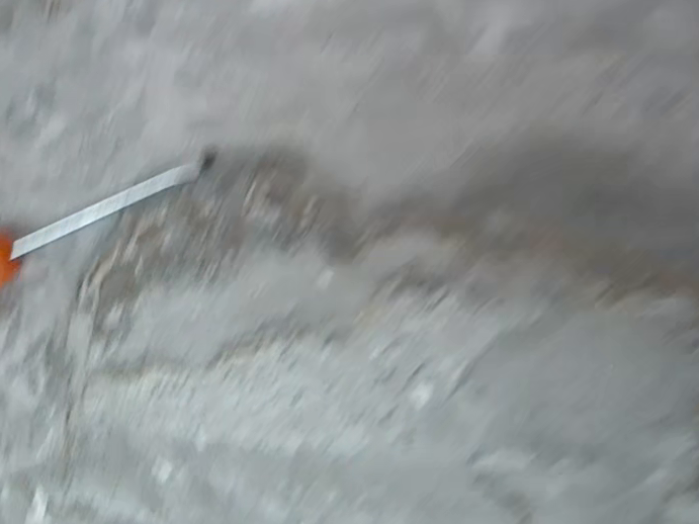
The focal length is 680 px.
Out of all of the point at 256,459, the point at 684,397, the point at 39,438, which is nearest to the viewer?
the point at 684,397

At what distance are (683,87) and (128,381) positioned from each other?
196mm

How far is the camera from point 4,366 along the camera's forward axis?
0.269 m

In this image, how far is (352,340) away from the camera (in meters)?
0.237

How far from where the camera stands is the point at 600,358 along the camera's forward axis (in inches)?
8.73

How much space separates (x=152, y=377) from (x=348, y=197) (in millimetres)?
96

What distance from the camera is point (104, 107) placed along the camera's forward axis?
27.9 cm

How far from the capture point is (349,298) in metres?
0.240

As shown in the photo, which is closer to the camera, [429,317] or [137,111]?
[429,317]

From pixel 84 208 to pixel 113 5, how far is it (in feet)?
0.291

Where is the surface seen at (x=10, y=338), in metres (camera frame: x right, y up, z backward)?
(-0.147, -0.032, -0.270)

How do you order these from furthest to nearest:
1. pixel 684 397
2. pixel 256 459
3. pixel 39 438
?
1. pixel 39 438
2. pixel 256 459
3. pixel 684 397

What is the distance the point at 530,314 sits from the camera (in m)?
0.227

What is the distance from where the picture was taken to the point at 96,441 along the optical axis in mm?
252

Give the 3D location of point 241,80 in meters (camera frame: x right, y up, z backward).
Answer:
(-0.044, 0.067, -0.265)

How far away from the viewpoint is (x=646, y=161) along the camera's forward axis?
22.9 cm

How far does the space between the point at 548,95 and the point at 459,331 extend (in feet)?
0.240

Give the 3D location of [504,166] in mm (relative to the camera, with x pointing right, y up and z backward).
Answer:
(43, 28, -237)

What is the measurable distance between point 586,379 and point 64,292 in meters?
0.188

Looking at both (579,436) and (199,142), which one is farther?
(199,142)

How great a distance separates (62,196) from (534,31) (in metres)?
0.186

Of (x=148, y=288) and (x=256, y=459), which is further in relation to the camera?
(x=148, y=288)

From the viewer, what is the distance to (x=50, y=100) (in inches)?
11.35
